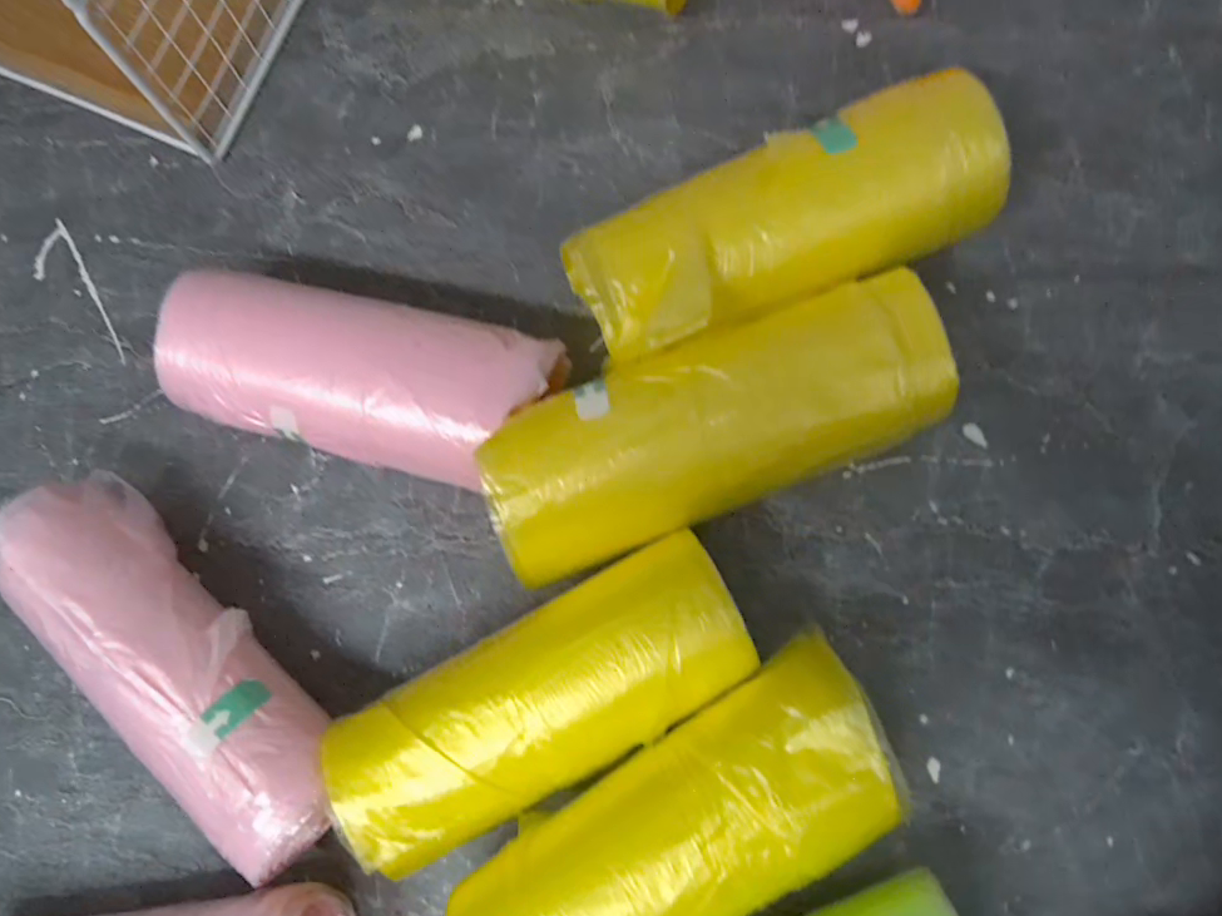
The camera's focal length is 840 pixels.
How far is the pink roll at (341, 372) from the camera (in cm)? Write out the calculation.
Actual size ≈ 12.4 cm
Endpoints: (158, 326), (508, 414)
Size in pixels = sqrt((508 - 158)^2 + (414 - 326)^2) = 361 px
Distance from the camera = focal length * actual size / size in pixels = 840 * 12.4 / 361 = 28.9 cm
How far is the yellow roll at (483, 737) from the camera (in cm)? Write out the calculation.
Actual size ≈ 13.1 cm
Endpoints: (335, 821), (730, 598)
Size in pixels = sqrt((730 - 335)^2 + (821 - 598)^2) = 454 px
Distance from the camera = focal length * actual size / size in pixels = 840 * 13.1 / 454 = 24.2 cm
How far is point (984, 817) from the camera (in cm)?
26.9
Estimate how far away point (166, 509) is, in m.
0.32
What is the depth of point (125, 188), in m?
0.34
